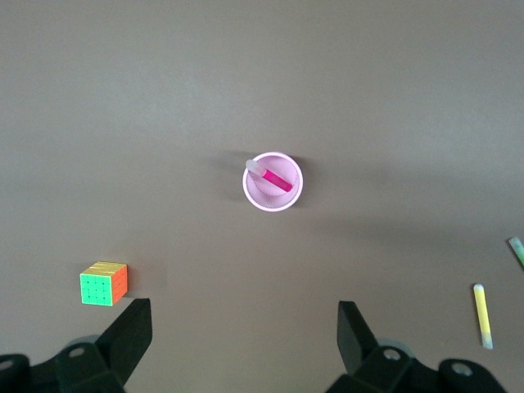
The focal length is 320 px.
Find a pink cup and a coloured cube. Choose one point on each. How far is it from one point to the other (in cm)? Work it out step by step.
Pink cup: pixel (266, 200), depth ≈ 53.3 cm
Coloured cube: pixel (104, 282), depth ≈ 56.8 cm
Gap across the image ≈ 32.7 cm
Depth gap = 56.8 - 53.3 = 3.5 cm
Straight-line distance = √(gap across the image² + depth gap²) = √(32.7² + 3.5²) = 32.9 cm
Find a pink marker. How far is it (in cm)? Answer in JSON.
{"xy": [254, 167], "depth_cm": 46.3}
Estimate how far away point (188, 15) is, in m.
0.526
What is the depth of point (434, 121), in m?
0.532
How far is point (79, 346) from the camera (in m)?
0.106
